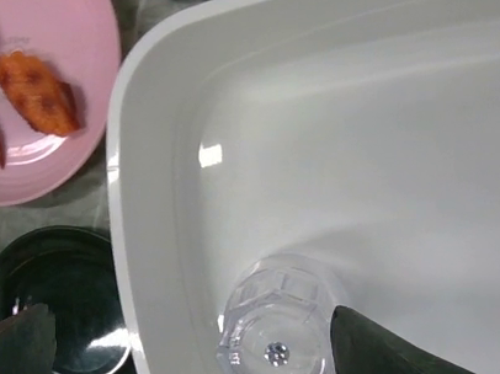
Input: Given that the black plate located at (58, 267) won't move, must the white tray located at (381, 117) go left or right to reach it?
Output: Left.
Input: Which direction, right or left, gets the orange nugget located at (42, 99) over to the white tray located at (381, 117)?
Output: Right.
Input: to line up with the pink plate located at (49, 11), should the gripper go left or right?
Output: Left.
Input: fingertips past the black plate located at (58, 267) after moving the gripper 86 mm forward? Reply YES or NO.
Output: NO.
Input: On screen, must the orange nugget located at (42, 99) move down or up to reach the black plate located at (58, 267)?
Output: Down.
Input: To head to the black plate located at (58, 267), should the white tray located at (381, 117) move down or up in the image?
Output: Down.
